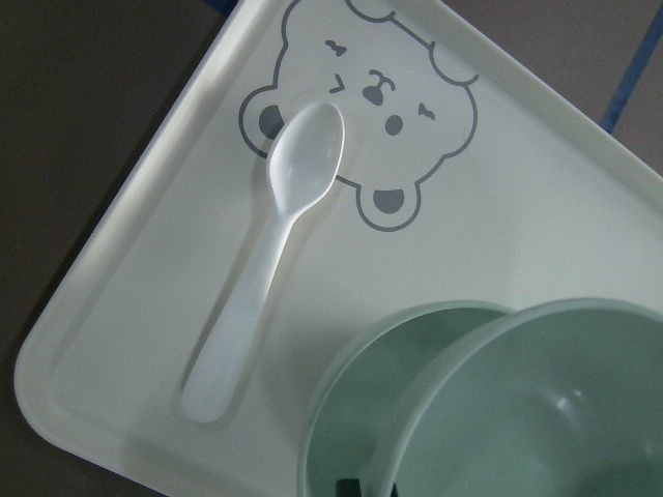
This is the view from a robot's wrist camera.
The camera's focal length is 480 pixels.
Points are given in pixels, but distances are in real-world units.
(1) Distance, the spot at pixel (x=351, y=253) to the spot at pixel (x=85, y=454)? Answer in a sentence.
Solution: It's about 15.2 cm.
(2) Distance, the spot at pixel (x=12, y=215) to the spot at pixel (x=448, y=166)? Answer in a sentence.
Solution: It's about 20.6 cm.
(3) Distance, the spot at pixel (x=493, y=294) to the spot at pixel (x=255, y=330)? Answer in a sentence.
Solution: It's about 12.9 cm.
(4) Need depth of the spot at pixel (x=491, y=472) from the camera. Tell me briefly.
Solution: Depth: 18.4 cm.
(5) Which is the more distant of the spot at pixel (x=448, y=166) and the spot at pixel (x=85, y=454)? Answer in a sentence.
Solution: I'd go with the spot at pixel (x=448, y=166).
